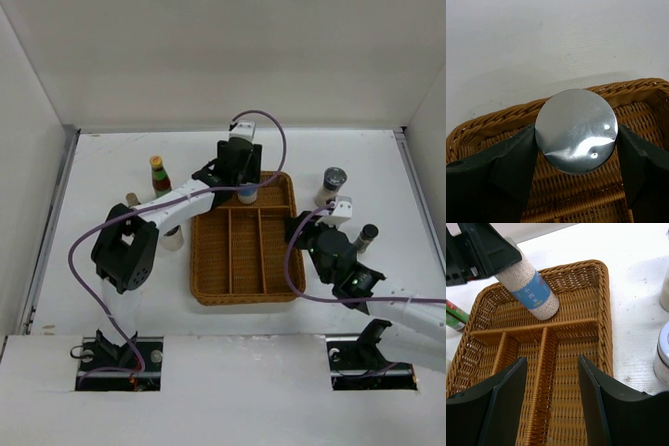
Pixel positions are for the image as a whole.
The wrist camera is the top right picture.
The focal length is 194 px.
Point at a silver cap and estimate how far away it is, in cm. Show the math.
Position in the image: (576, 130)
Opposite edges: (548, 100), (605, 161)
Size in pixels = sqrt((605 - 548)^2 + (161 - 100)^2) = 83 px
Actual size ≈ 5.8 cm
Depth = focal length * actual size / size in pixels = 194 * 5.8 / 83 = 13.6 cm
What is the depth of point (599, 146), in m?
0.130
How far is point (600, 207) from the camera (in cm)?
26.3
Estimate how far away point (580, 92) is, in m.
0.140
